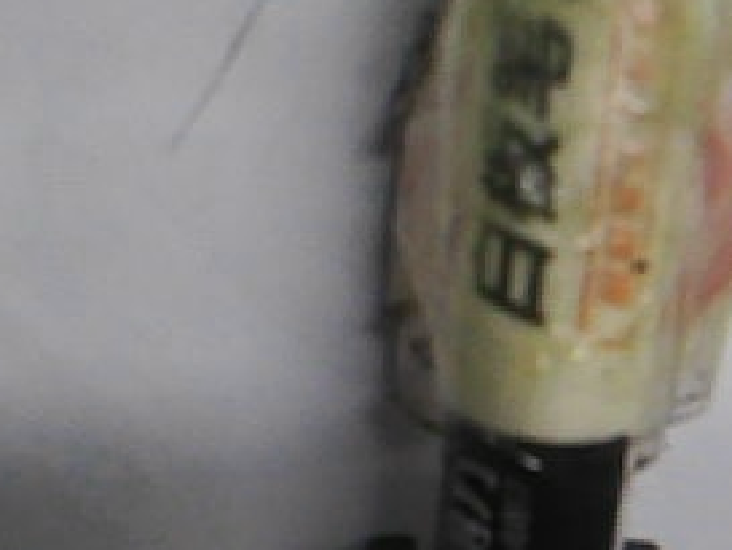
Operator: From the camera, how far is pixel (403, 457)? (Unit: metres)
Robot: 0.123 metres or so.
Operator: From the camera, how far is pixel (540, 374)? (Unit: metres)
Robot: 0.092 metres or so.
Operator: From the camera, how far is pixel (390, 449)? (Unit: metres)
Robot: 0.123 metres or so.
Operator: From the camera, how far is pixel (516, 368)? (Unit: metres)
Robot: 0.093 metres or so.
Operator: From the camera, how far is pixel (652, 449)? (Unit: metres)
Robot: 0.100 metres or so.
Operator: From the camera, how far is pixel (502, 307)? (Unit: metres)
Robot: 0.091 metres or so.
